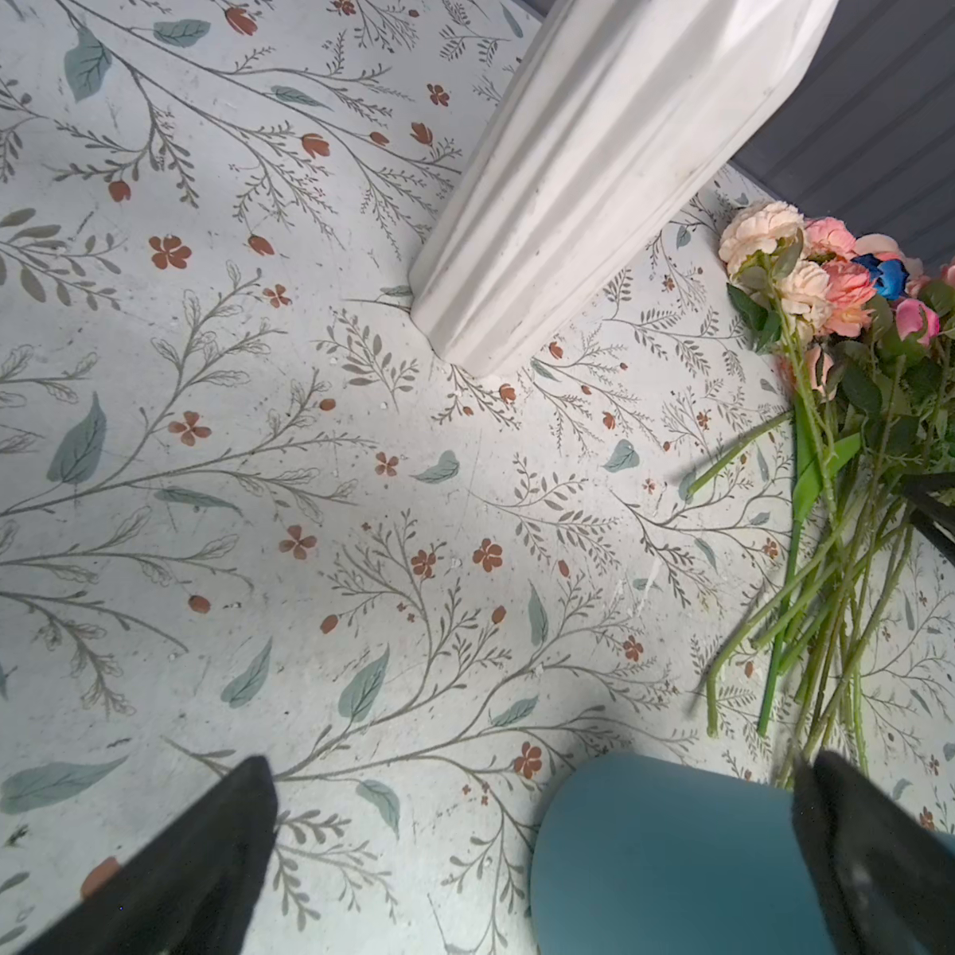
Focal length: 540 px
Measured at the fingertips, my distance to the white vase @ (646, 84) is 18.5 centimeters.
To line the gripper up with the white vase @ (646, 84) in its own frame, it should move 3.6 centimeters to the right and 11.6 centimeters up.
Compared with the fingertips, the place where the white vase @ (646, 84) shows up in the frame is higher.
